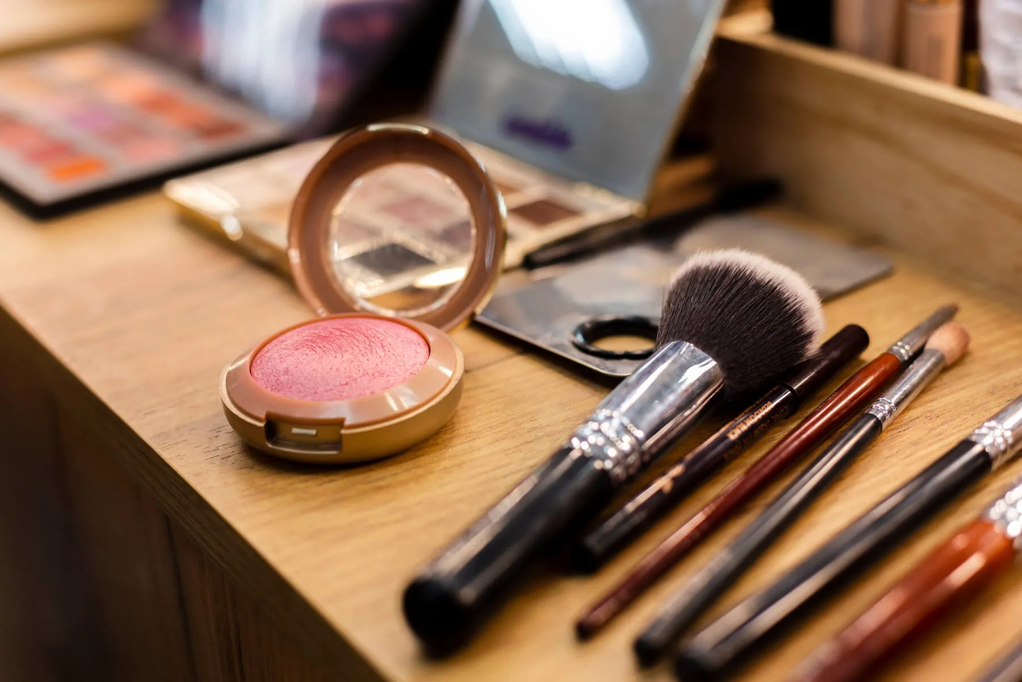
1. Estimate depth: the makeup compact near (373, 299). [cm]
52.7cm.
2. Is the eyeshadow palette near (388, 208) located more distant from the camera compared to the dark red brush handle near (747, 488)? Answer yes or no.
Yes.
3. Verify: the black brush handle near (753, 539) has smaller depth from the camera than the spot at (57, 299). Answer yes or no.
Yes.
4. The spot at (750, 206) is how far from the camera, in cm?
62.8cm.
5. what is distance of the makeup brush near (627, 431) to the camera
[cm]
42.9cm.
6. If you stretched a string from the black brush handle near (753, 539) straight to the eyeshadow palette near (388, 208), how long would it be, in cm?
21.2cm.
